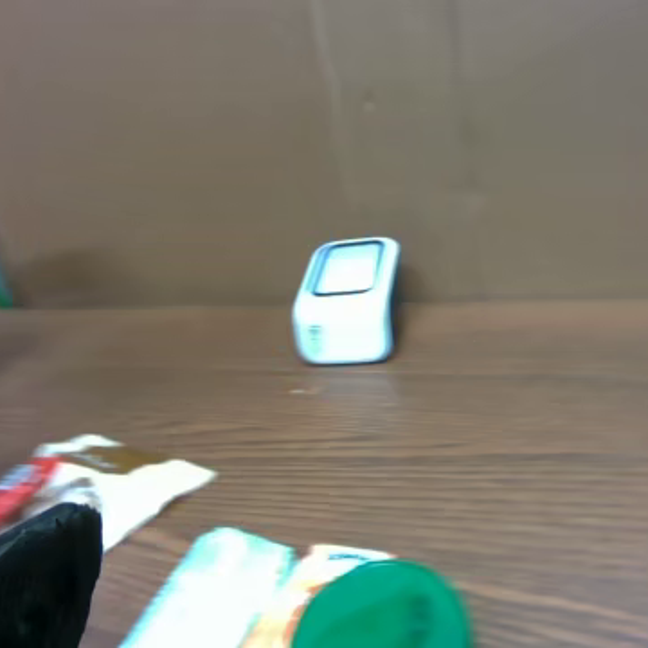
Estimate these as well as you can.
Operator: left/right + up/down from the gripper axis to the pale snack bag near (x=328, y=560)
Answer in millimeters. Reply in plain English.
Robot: The sideways and vertical offset from the gripper's axis to the pale snack bag near (x=328, y=560) is 29 mm left and 172 mm down.
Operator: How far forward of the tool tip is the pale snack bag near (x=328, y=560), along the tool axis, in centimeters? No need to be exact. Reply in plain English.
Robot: Along the gripper's pointing direction, the pale snack bag near (x=328, y=560) lies ahead of the fingertips by 16 cm.
